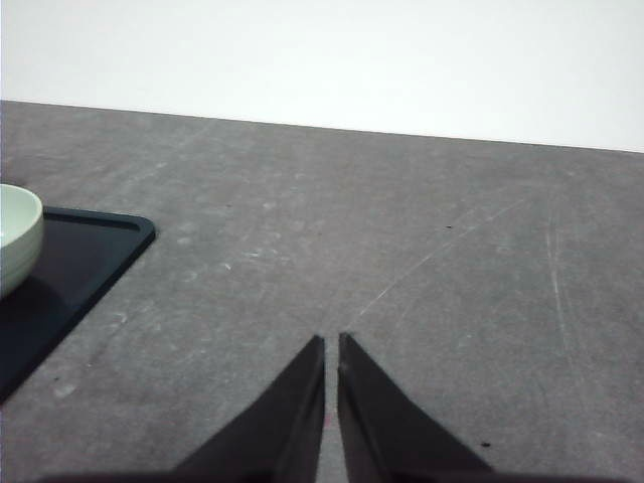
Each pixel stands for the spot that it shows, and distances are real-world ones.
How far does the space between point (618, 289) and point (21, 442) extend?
429mm

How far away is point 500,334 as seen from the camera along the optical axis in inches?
12.83

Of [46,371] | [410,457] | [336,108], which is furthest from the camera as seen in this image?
[336,108]

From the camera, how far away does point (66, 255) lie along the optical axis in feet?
1.24

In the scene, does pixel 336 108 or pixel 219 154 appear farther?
pixel 336 108

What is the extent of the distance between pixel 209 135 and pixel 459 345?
0.49m

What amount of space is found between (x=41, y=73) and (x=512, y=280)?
0.76 metres

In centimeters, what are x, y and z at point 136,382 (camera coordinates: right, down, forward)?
(-11.6, 8.5, 27.3)

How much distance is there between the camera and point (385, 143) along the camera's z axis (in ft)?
2.20

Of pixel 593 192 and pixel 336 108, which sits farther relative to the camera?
pixel 336 108

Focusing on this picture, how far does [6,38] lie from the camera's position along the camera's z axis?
699 millimetres

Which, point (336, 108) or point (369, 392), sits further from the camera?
point (336, 108)

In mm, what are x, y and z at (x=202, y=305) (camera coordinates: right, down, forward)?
(-95, 48, 336)

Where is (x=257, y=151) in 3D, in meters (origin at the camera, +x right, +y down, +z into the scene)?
(-0.099, -0.120, 0.614)

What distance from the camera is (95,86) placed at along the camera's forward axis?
723 millimetres

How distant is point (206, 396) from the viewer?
26.7cm

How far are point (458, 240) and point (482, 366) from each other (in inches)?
6.39

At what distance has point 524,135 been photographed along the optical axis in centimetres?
68.1

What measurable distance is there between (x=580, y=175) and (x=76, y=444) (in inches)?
24.06

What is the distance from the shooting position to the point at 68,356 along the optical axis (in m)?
0.29

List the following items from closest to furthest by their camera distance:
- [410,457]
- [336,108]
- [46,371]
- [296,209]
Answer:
1. [410,457]
2. [46,371]
3. [296,209]
4. [336,108]

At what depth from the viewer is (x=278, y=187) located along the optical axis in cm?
51.8

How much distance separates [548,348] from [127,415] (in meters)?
0.27
